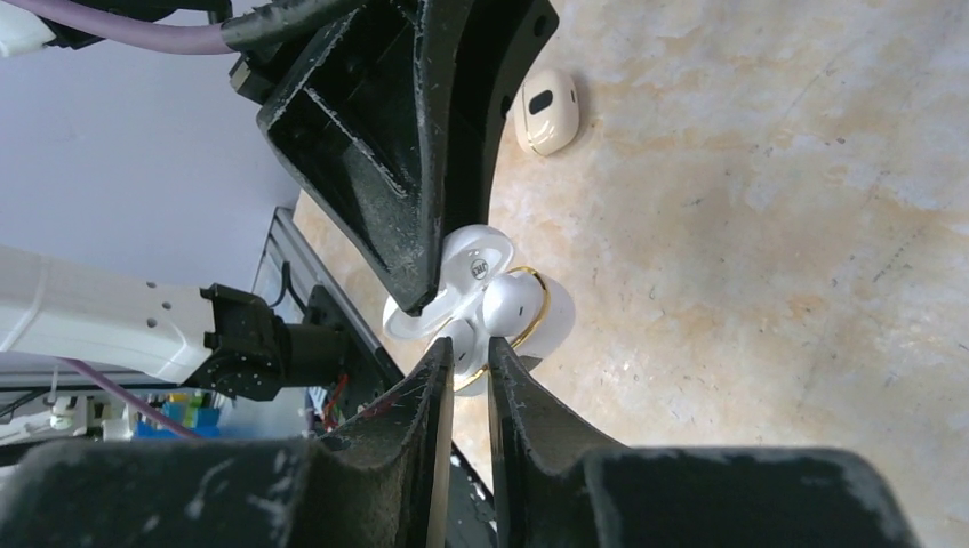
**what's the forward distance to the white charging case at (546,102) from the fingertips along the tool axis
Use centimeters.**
Approx. 20.2 centimeters.

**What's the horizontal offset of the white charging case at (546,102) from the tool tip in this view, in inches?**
Roughly 1.7 inches to the right for the white charging case at (546,102).

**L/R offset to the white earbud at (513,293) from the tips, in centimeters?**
1.2 centimeters to the right, approximately.

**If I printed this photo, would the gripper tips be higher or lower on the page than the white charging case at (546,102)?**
In the photo, the gripper tips appear lower than the white charging case at (546,102).

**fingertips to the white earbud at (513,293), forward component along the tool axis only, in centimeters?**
1.0 centimeters ahead.

